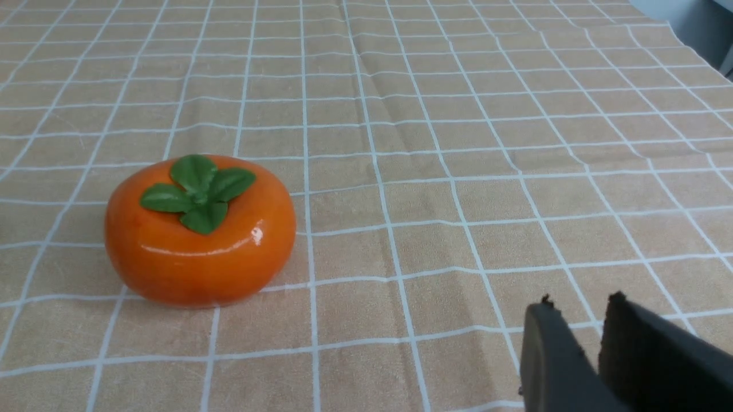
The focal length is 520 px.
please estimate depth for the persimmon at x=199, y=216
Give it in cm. It's roughly 23.8 centimeters from the lens.
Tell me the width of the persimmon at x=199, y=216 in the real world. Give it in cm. Probably around 8.6 centimeters.
